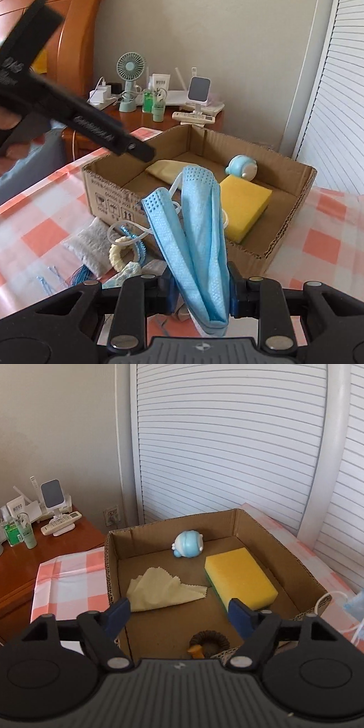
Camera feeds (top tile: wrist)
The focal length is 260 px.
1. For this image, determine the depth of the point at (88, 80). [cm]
87.9 centimeters
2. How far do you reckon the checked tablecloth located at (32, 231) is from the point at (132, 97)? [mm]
659 millimeters
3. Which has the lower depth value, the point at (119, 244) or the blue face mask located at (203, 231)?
the blue face mask located at (203, 231)
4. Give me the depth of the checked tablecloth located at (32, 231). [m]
0.322 meters
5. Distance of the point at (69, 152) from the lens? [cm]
76.8 centimeters
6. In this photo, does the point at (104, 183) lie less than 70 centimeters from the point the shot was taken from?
yes
